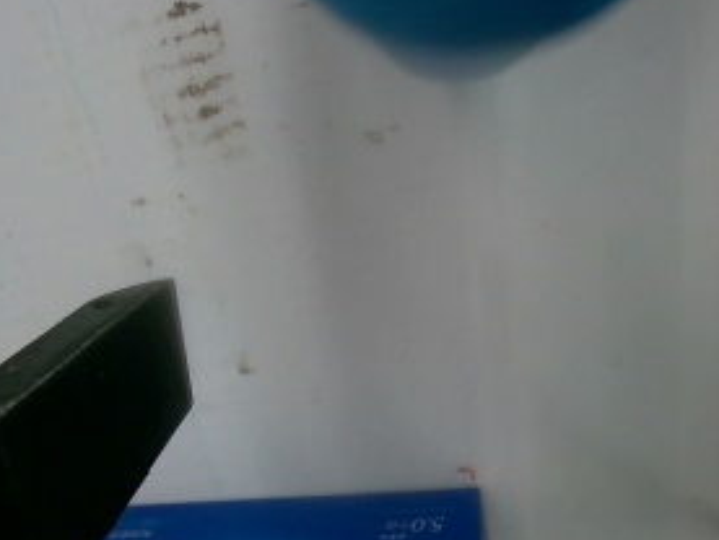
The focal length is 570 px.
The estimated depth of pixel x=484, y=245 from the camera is 271 millimetres.
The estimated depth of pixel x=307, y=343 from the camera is 304 millimetres.
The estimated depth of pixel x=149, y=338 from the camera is 86 millimetres.
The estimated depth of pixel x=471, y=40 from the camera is 246 millimetres.
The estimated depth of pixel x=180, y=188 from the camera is 291 millimetres.
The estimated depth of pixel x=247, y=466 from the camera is 335 millimetres.
